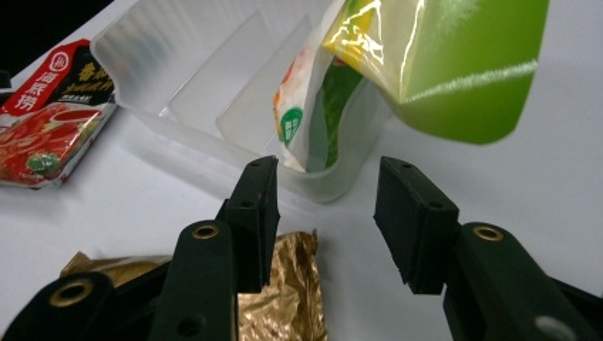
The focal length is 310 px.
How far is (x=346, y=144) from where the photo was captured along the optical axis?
17.8 cm

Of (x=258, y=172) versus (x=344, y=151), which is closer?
(x=258, y=172)

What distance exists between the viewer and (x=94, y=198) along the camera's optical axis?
0.923 feet

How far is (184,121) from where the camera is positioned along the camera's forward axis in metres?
0.25

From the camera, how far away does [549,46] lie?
0.26m

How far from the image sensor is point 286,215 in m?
0.23

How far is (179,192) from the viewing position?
26.3cm

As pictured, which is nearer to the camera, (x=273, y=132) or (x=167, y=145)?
(x=273, y=132)

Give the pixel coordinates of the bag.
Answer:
(425, 64)

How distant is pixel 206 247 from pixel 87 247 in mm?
247

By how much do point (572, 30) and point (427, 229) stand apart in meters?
0.30

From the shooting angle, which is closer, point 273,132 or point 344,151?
point 344,151

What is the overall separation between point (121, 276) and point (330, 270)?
13.3cm

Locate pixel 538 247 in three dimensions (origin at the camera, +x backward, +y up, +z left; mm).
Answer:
(-179, -45, -138)

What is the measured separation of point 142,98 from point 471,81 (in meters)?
0.29

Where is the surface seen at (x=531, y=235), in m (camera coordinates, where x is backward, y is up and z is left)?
(-0.183, -0.039, -0.138)

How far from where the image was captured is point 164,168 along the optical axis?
28.1 cm

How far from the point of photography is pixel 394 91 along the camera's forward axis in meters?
0.09
